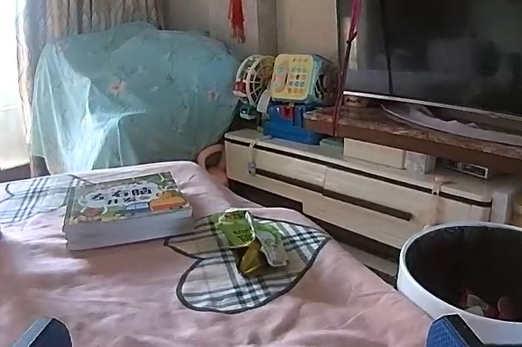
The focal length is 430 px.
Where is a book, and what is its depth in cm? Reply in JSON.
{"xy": [126, 206], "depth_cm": 54.0}
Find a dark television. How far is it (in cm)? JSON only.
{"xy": [504, 17], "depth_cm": 104.5}
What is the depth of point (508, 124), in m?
1.159
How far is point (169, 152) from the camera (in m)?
1.791
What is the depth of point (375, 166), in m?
1.355
